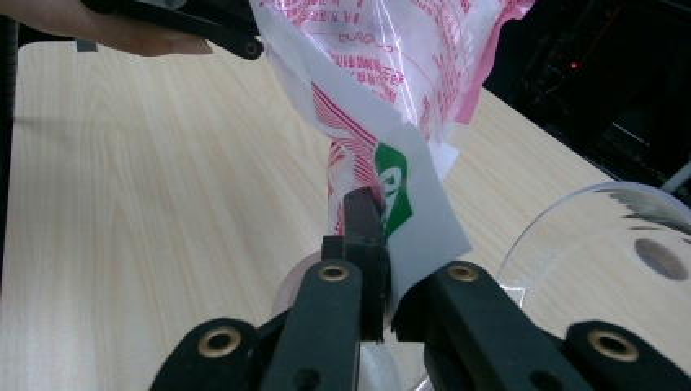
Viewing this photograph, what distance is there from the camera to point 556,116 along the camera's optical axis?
180.1 cm

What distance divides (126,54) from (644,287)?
62.5 centimetres

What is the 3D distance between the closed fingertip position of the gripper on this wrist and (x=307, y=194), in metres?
0.219

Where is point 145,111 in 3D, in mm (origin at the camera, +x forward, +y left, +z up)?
(370, 209, 88)

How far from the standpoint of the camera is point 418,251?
0.080m

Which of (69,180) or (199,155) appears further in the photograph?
(199,155)

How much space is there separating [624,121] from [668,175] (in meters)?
0.381

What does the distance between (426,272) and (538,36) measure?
1604 mm

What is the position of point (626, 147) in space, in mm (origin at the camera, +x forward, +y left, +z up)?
(1798, -1442, 245)

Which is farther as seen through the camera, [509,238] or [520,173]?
[520,173]

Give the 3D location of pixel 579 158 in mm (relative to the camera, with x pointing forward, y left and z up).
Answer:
(473, -315, 49)

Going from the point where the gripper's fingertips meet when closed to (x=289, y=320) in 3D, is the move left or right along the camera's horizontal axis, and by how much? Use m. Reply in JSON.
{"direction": "left", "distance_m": 0.018}

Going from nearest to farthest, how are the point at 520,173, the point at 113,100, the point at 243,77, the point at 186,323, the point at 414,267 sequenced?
1. the point at 414,267
2. the point at 186,323
3. the point at 113,100
4. the point at 520,173
5. the point at 243,77

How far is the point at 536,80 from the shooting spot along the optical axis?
1753 millimetres

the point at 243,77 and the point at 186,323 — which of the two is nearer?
the point at 186,323

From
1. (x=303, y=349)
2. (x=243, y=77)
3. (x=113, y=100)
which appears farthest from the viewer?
(x=243, y=77)

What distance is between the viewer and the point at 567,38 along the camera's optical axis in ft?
5.522

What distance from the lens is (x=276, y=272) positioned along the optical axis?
263 millimetres

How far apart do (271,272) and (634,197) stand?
0.218 m

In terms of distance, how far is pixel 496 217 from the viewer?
0.353 metres

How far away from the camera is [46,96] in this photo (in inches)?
14.13

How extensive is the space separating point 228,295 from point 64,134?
23.4 cm

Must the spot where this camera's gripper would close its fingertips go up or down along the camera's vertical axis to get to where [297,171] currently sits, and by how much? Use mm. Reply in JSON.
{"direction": "up", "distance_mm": 29}

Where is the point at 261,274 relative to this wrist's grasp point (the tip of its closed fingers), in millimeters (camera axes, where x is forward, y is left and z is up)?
(147, 70, -52)

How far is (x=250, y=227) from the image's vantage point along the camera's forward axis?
0.289 m

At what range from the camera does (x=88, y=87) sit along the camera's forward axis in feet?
1.259

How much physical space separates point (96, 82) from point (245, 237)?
0.277 m
